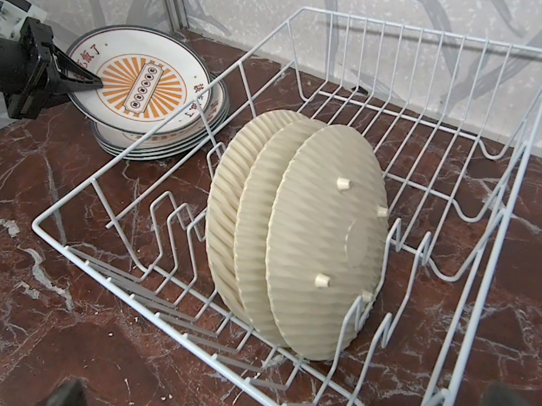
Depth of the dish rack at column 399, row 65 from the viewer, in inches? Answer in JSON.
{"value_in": 23.3}
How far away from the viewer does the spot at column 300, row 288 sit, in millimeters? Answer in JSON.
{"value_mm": 288}
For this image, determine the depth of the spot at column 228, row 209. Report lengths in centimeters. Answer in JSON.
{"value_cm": 29.2}
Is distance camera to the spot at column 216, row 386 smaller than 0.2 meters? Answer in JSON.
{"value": false}
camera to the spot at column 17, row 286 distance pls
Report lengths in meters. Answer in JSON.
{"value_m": 0.446}
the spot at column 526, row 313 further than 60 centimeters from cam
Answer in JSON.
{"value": false}
